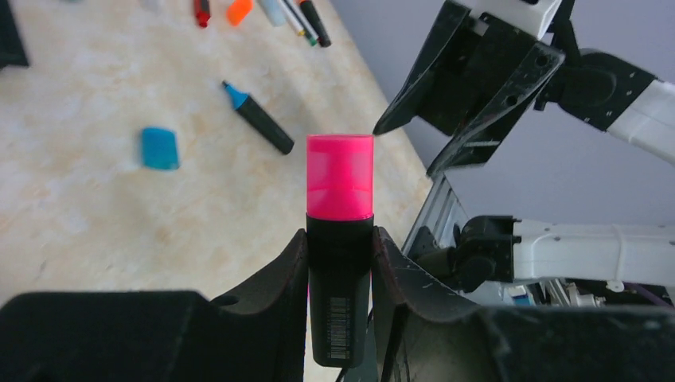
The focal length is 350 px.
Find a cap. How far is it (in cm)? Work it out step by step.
Position in the image: (341, 159)
Opposite edges: (340, 134), (340, 220)
Span in the image = 220 - 134 = 86 px
Real span ~ 3.3 cm
Distance = focal length * real span / span in the image = 350 * 3.3 / 86 = 13.4 cm
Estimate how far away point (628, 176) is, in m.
0.617
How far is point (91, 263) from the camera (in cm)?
21.7
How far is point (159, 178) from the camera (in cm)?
27.1
